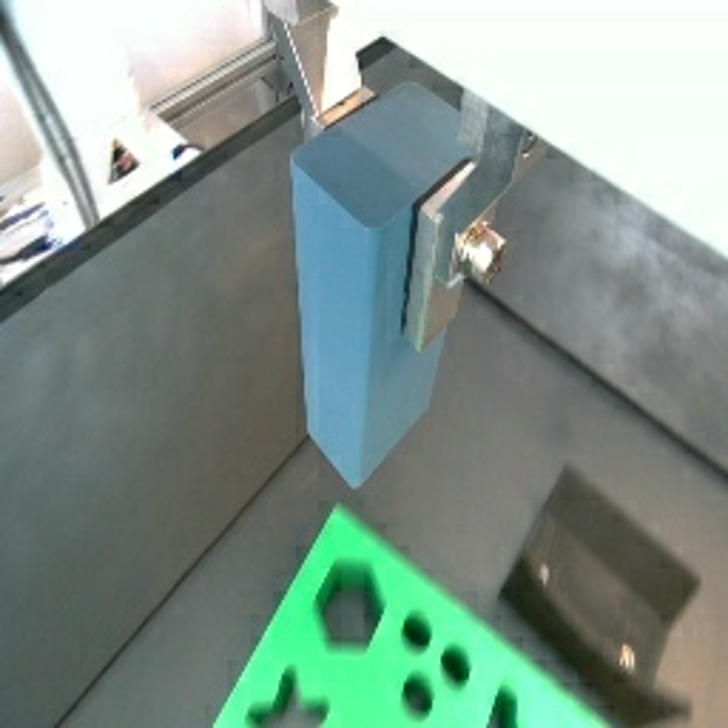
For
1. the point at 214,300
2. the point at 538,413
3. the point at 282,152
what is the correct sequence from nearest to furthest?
the point at 214,300, the point at 282,152, the point at 538,413

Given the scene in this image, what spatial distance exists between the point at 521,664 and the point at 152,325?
13.77 inches

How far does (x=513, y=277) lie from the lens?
532mm

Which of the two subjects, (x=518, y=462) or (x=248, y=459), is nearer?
(x=248, y=459)

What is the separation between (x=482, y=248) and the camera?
114 mm

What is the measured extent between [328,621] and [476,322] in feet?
1.010

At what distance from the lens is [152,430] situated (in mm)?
374

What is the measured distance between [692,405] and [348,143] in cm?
47.5

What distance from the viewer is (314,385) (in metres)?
0.177

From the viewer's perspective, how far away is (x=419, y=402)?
0.193 meters

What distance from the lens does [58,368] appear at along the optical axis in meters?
0.337

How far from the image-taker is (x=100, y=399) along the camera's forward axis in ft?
1.158

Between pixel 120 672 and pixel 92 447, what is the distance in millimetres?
141

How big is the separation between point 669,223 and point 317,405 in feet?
1.491

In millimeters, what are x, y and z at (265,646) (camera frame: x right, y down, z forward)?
(-65, 153, 323)

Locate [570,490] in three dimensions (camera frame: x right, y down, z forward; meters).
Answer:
(0.196, 0.084, 0.403)

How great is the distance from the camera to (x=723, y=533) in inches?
16.25

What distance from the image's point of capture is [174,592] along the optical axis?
389 millimetres

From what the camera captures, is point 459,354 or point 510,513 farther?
point 459,354

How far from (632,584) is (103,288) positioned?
0.480 m

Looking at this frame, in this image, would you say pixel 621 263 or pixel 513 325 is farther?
pixel 513 325

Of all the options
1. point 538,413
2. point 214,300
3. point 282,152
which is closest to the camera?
point 214,300

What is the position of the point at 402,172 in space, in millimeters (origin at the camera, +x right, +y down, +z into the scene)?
(13, -40, 120)
